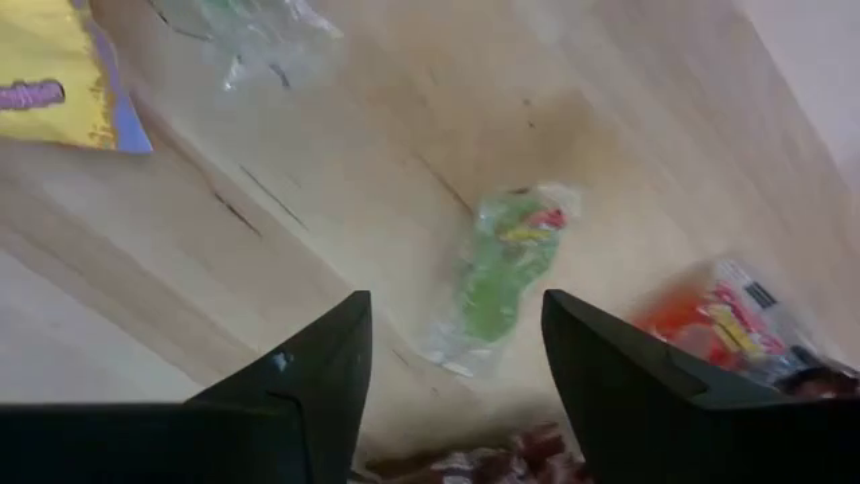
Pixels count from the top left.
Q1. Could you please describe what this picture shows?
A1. The picture shows a pale wooden surface seen from above, with a green item in a clear wrapper between two dark gripper fingers and several other colourful wrapped items around the edges.

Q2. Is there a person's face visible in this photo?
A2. No, there is no person's face visible in the photo.

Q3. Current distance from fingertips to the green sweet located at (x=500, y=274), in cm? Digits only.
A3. 2.8

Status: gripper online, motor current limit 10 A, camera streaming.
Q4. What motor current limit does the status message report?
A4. The status message reports a motor current limit of 10 A.

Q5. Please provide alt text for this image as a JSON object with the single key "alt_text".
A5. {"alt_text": "A green item in a clear wrapper on a pale wooden surface, between two dark gripper fingers, with other colourful packages nearby."}

